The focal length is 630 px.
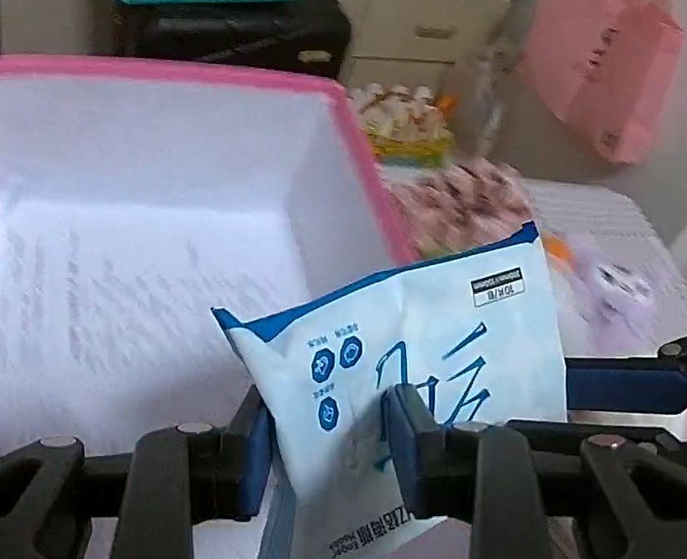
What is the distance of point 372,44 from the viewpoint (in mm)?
1229

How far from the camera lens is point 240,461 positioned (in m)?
0.104

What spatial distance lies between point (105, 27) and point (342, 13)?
0.408 meters

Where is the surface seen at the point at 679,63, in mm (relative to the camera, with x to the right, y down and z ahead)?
(560, -350, 888)

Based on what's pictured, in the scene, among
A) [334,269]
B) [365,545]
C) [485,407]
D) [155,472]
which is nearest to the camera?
[155,472]

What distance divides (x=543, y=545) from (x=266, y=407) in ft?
0.253

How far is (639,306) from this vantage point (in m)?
0.429

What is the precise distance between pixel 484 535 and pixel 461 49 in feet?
4.563

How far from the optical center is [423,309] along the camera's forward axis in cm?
16.6

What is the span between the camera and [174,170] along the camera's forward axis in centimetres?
36.6

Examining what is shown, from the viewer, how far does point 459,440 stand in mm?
109

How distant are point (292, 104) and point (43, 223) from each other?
0.549ft

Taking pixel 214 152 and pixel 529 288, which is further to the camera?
pixel 214 152

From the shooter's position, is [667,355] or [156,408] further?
[156,408]

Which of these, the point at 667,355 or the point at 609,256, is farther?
the point at 609,256

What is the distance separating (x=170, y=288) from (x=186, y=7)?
0.605 m

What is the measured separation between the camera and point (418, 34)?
49.13 inches

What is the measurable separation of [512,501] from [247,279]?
1.019ft

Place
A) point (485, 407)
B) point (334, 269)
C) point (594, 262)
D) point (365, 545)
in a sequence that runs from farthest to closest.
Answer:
1. point (594, 262)
2. point (334, 269)
3. point (485, 407)
4. point (365, 545)

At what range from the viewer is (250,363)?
5.18 inches

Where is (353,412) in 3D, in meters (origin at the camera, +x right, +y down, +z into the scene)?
(0.002, 0.032, 0.148)

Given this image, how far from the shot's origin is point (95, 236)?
1.177 feet

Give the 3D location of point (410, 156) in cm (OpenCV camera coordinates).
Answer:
(14.6, -26.6, 133.8)
